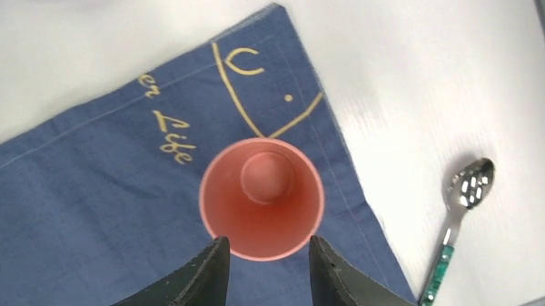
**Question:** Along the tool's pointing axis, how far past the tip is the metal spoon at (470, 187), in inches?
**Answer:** 5.8 in

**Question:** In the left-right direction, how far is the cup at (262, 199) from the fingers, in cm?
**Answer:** Left 1.2 cm

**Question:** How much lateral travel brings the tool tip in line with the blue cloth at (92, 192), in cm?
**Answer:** Left 19.2 cm

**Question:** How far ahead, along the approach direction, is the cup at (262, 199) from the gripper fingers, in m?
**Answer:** 0.156 m

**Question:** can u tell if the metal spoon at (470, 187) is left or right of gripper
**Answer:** Right

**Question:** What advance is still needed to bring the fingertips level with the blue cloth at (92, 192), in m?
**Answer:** 0.162 m

